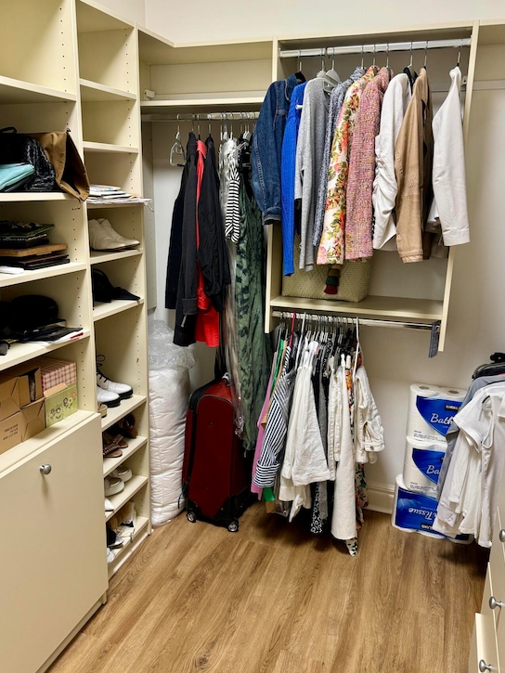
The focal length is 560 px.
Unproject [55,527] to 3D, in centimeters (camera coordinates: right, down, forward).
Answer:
(-67, 64, 189)

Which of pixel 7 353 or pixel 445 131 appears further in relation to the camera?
pixel 445 131

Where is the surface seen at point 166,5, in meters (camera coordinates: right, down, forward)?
(-0.42, -1.63, 2.75)

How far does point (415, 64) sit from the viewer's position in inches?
96.8

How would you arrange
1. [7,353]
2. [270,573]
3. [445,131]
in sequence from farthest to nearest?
[270,573], [445,131], [7,353]

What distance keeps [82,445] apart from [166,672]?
0.84 m

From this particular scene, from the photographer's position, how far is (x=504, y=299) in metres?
2.55

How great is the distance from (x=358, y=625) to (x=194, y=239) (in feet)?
5.47

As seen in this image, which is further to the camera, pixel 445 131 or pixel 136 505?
pixel 136 505

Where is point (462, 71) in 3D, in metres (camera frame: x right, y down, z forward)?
(0.89, -1.12, 2.39)

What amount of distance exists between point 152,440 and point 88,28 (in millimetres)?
1773

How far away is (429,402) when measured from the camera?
102 inches

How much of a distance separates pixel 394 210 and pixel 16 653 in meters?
1.96

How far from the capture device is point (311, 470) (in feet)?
8.12

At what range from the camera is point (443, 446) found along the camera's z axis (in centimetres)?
260

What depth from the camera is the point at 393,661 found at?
2.04 metres

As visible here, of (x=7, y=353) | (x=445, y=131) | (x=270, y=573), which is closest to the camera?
(x=7, y=353)

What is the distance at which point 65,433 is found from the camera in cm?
191

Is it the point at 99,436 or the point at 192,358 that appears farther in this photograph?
the point at 192,358

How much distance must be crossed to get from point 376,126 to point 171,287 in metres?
1.14

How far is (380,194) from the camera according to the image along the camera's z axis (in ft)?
6.78

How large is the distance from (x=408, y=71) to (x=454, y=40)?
204 millimetres

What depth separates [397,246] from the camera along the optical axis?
2100 mm
